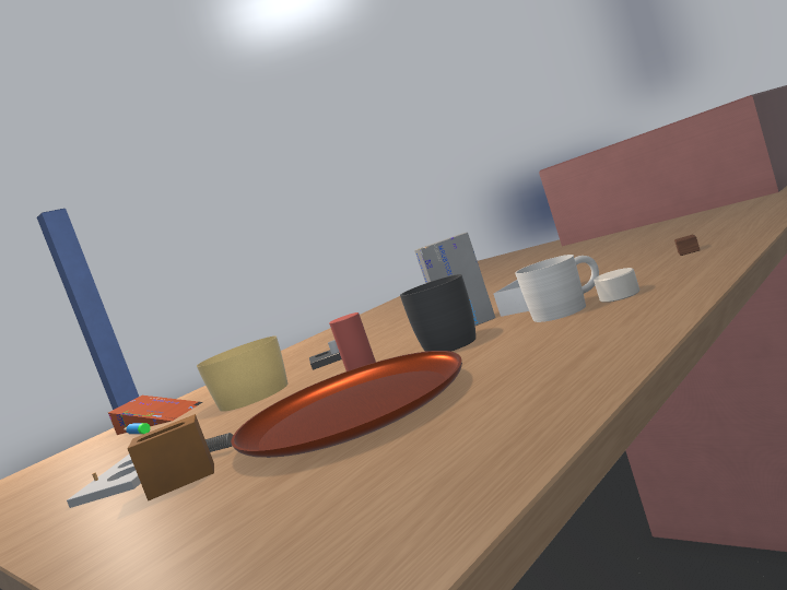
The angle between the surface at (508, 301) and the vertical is 0°.
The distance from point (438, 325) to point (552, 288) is 15 cm.
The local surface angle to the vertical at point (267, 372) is 7°.
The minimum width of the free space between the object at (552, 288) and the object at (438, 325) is 7 cm.
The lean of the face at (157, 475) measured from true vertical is 0°.
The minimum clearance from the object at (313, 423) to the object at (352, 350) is 3 cm.
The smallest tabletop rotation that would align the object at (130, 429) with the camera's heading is 45°.
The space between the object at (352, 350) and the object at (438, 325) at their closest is 6 cm.
